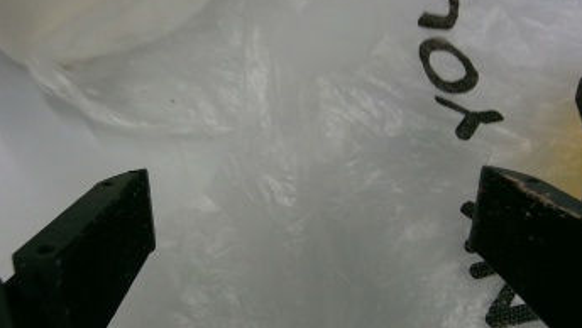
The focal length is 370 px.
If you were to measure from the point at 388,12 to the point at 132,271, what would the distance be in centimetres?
19.3

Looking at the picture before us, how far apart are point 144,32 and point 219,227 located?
11.7 centimetres

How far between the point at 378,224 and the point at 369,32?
10.9cm

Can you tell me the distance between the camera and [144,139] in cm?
17.9

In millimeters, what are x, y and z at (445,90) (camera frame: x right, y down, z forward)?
(78, -37, 188)

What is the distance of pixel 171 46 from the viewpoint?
0.204m

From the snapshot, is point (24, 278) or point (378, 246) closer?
point (24, 278)

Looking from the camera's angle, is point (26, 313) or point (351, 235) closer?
point (26, 313)

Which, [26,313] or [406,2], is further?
[406,2]

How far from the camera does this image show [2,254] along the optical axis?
0.513 ft

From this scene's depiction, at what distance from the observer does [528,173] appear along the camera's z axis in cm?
17.0

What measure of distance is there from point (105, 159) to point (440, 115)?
165 millimetres

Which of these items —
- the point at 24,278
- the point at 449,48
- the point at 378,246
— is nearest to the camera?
the point at 24,278

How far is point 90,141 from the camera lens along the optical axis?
17.9 centimetres

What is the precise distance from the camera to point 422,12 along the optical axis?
0.211 metres

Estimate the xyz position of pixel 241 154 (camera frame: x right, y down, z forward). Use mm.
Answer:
(-24, -5, 174)

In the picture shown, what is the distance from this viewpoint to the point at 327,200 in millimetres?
164

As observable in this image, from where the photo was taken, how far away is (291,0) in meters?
0.217

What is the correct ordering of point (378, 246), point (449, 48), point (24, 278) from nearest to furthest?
point (24, 278) → point (378, 246) → point (449, 48)

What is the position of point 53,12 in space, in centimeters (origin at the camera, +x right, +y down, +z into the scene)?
(-11.3, -7.2, 16.6)

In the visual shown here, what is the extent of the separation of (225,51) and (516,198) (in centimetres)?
16.2

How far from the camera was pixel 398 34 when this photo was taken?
204mm

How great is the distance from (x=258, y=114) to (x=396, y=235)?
0.284 feet
